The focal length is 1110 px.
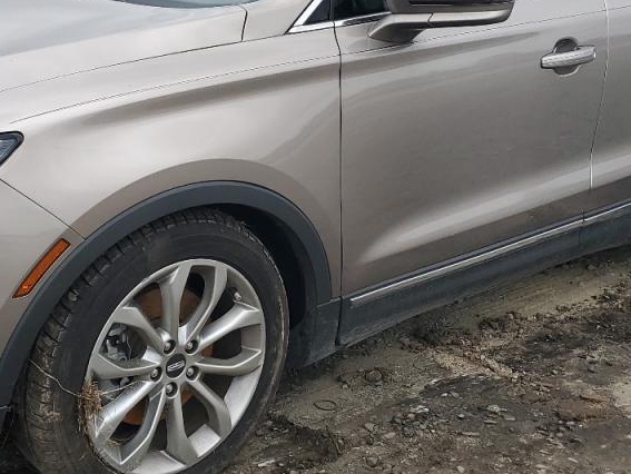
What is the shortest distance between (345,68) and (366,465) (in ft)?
3.62

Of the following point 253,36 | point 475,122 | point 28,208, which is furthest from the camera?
point 475,122

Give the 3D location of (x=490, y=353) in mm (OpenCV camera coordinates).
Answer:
(603, 403, 3948)

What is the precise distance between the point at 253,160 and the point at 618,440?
1.46 meters

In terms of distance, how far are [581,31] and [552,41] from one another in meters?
0.15

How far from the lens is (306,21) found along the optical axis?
9.57 feet

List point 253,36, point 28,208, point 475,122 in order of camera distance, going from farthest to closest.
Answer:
point 475,122 → point 253,36 → point 28,208

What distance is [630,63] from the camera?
3856 millimetres

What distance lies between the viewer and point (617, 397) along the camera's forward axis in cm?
367

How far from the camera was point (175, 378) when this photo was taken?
110 inches

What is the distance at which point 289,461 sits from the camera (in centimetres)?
314

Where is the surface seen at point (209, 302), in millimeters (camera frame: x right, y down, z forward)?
(-267, 164, 2794)

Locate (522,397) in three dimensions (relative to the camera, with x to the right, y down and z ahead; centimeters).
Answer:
(65, 51, 363)

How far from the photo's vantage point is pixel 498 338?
407 centimetres

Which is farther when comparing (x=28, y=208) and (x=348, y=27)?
(x=348, y=27)

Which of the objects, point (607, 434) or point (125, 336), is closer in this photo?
point (125, 336)

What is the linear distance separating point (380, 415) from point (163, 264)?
1.09 m

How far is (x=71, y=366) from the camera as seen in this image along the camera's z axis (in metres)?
2.54

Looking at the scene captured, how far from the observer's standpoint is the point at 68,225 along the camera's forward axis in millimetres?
2405

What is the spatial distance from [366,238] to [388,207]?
0.11 metres

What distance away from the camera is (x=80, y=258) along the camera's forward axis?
2.45 m

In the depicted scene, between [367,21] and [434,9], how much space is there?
8.2 inches

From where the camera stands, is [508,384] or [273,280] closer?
[273,280]
